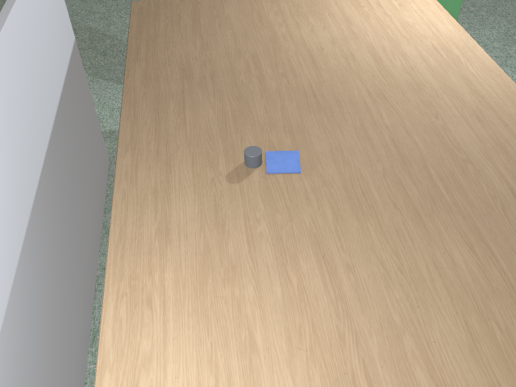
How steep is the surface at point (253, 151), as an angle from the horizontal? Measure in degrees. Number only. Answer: 1
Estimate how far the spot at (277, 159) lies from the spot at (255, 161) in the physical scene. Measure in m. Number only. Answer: 0.050
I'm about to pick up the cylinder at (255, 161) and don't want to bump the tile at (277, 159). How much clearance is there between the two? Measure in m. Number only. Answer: 0.008
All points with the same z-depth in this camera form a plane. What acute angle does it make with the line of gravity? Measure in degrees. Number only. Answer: 44
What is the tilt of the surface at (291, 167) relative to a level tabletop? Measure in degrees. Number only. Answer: 0
